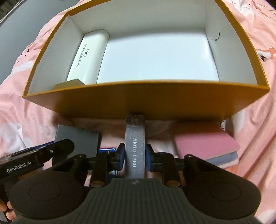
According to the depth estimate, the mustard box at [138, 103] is 14 cm from the camera.
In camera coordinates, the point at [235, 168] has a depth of 14 cm.
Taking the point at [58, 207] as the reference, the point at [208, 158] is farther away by 9 cm.
